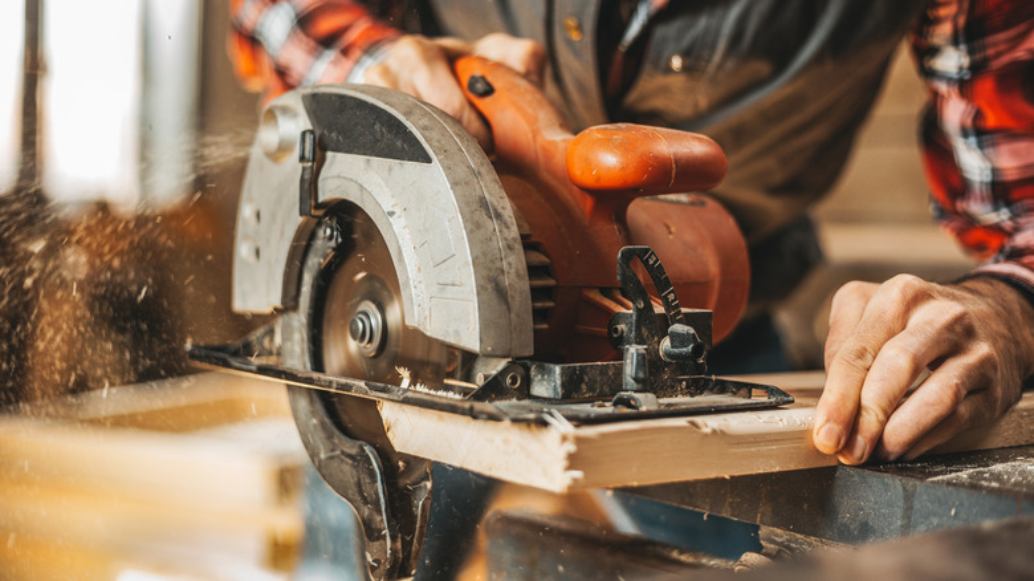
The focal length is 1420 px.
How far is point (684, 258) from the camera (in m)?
0.826
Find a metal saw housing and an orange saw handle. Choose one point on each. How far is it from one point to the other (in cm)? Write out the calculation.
Metal saw housing: pixel (403, 204), depth ~ 71.8 cm
Orange saw handle: pixel (594, 145), depth ~ 72.0 cm
Difference across the image ~ 10.2 cm
Depth difference = 72.0 - 71.8 = 0.2 cm
Total distance = sqrt(difference across the image**2 + depth difference**2) = sqrt(10.2**2 + 0.2**2) = 10.2 cm
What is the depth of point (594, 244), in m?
0.738
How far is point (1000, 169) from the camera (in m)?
1.068
